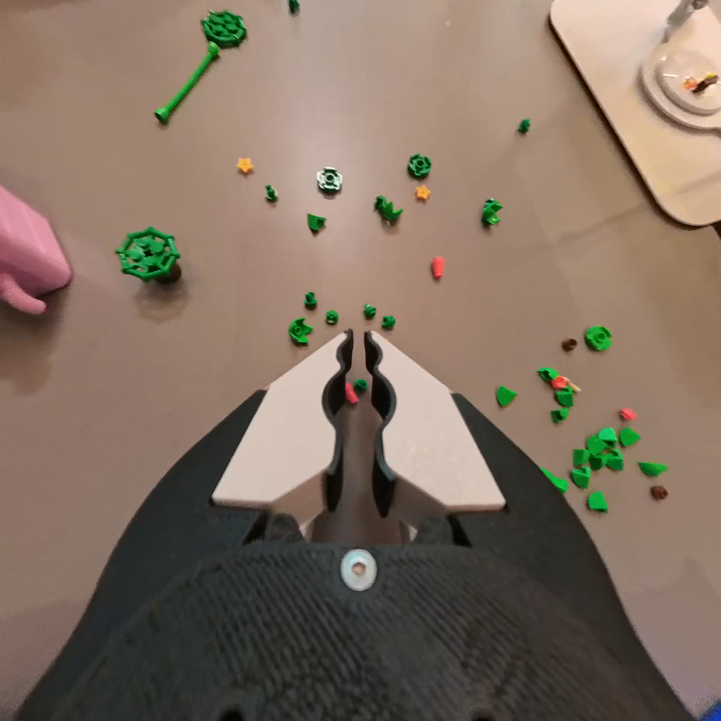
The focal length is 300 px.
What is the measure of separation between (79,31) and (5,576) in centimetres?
32.2

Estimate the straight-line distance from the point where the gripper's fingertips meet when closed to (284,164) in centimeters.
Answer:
13.2

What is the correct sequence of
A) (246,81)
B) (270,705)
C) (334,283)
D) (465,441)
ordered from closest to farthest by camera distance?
1. (270,705)
2. (465,441)
3. (334,283)
4. (246,81)

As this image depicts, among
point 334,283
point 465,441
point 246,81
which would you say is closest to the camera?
point 465,441

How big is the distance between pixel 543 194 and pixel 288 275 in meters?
0.19

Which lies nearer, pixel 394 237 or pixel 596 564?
pixel 596 564

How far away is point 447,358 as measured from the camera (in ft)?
0.60

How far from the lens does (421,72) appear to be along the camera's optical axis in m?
0.23

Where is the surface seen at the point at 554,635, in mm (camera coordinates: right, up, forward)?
(28, -39, 43)

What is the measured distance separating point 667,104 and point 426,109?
194 millimetres

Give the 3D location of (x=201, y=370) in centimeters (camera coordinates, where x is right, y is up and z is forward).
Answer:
(-8.7, -0.5, 16.6)

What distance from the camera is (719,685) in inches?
6.32

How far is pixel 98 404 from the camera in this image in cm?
15.6

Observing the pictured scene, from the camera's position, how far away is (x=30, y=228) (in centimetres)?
15.1

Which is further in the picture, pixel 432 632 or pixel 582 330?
pixel 582 330

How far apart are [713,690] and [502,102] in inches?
15.19

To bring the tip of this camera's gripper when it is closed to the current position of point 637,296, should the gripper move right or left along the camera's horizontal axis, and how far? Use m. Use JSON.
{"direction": "right", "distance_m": 0.190}

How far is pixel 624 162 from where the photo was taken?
232 mm

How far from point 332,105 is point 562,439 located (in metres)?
0.27

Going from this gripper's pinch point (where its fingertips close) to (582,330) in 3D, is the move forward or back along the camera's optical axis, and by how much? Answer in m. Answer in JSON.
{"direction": "forward", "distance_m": 0.045}

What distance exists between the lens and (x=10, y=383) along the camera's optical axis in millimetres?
153

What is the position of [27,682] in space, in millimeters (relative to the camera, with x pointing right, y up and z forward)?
(-143, -138, 130)

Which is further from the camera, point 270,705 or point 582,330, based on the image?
point 582,330

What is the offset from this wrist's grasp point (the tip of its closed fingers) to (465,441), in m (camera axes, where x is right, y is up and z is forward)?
(0.027, -0.035, -0.075)

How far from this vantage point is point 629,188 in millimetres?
227

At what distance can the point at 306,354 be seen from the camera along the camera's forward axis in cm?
17.4

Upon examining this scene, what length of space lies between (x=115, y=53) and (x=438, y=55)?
22.6 centimetres
